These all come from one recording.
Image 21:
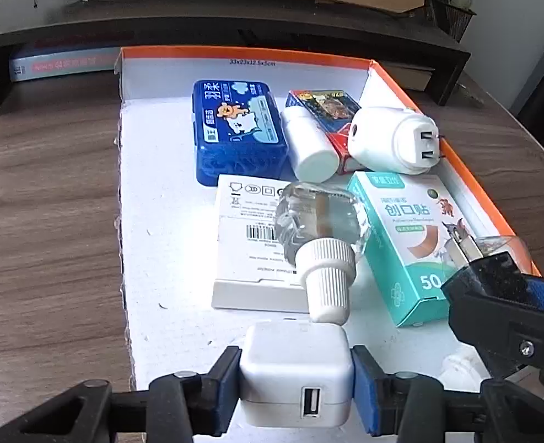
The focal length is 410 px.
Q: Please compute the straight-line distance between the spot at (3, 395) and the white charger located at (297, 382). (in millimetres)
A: 145
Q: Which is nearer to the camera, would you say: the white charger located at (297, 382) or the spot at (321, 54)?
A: white charger located at (297, 382)
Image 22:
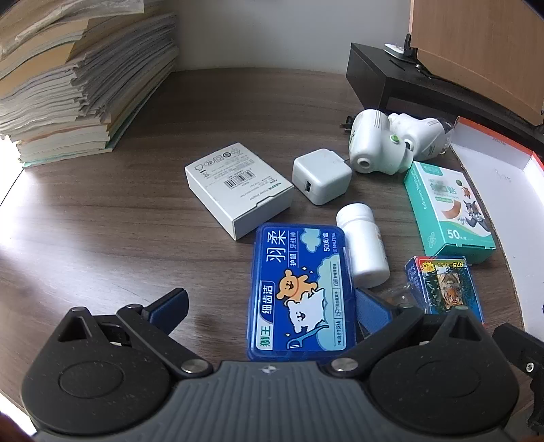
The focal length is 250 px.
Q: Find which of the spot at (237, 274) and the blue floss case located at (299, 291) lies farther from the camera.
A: spot at (237, 274)
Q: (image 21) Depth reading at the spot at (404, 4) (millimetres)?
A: 392
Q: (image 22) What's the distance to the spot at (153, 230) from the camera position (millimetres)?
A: 199
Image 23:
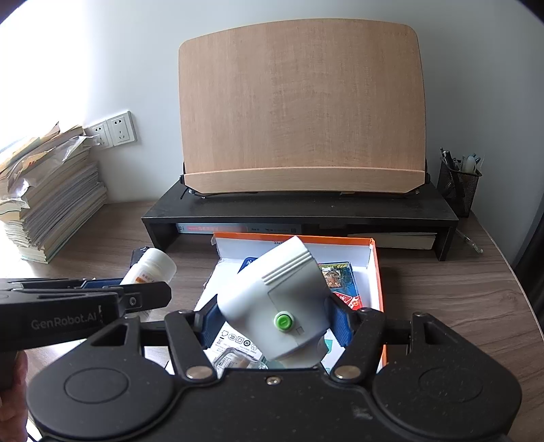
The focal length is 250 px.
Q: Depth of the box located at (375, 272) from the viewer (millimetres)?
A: 273
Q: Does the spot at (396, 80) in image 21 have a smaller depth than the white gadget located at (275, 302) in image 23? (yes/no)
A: No
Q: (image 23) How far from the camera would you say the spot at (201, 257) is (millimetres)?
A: 404
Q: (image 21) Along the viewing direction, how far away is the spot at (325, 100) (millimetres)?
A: 343
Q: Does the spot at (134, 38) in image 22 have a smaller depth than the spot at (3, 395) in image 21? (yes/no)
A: No
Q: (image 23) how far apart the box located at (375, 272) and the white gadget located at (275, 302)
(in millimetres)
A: 201
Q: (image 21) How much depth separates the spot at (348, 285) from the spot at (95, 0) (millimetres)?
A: 124
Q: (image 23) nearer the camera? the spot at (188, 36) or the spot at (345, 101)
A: spot at (345, 101)
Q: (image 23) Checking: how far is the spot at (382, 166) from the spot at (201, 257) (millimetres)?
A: 317
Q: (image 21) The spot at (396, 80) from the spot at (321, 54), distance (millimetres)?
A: 130
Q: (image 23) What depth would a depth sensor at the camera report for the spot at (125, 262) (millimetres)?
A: 417
